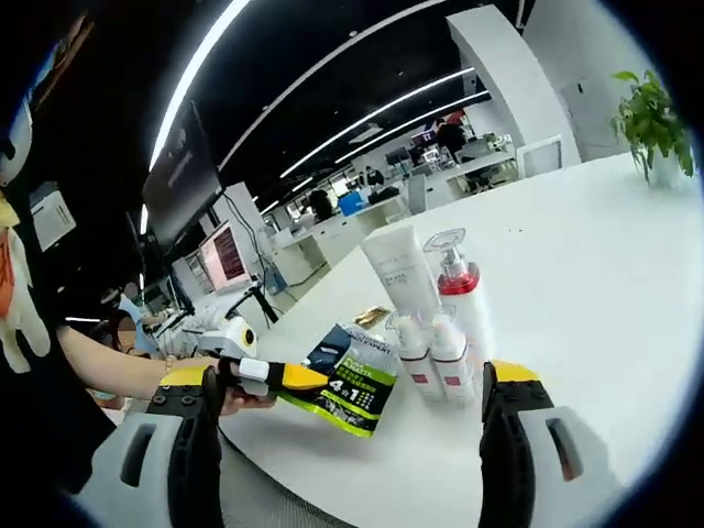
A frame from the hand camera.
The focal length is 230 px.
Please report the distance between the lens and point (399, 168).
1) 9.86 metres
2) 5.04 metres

2)

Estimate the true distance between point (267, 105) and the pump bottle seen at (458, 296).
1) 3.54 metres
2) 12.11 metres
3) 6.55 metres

1)

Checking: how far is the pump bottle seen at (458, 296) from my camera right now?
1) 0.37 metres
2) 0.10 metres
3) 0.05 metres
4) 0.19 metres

4)

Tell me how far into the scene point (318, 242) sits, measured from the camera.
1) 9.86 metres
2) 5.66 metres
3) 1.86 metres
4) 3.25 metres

4)

